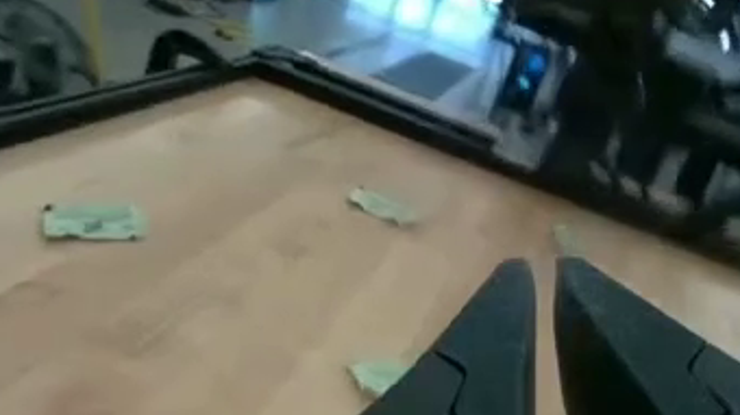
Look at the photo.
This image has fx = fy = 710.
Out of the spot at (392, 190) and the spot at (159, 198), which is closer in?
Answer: the spot at (159, 198)
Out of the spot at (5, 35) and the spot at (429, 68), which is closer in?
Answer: the spot at (5, 35)
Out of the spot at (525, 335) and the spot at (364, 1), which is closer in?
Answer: the spot at (525, 335)
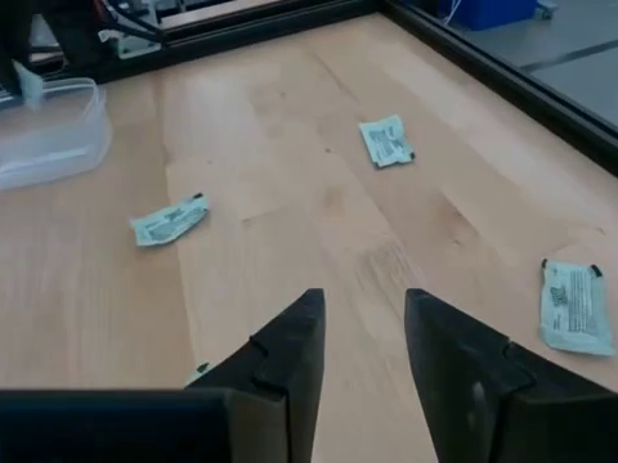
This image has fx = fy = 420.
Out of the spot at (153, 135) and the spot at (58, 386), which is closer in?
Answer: the spot at (58, 386)
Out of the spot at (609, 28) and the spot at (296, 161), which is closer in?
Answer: the spot at (296, 161)
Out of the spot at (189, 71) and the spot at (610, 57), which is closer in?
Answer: the spot at (189, 71)
